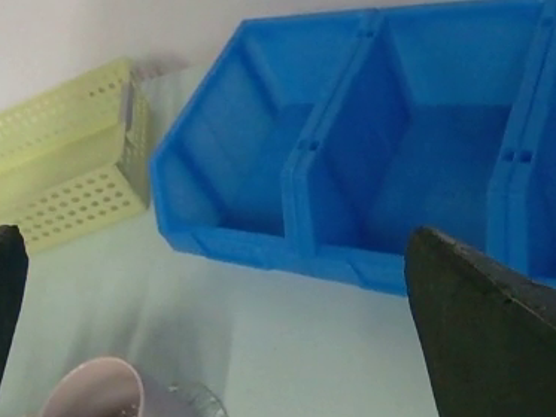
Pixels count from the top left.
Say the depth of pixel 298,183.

Roughly 489mm

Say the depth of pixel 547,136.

Roughly 445mm

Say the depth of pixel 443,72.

Roughly 604mm

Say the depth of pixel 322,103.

Roughly 530mm

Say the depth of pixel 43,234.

Roughly 701mm

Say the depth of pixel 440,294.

Roughly 132mm

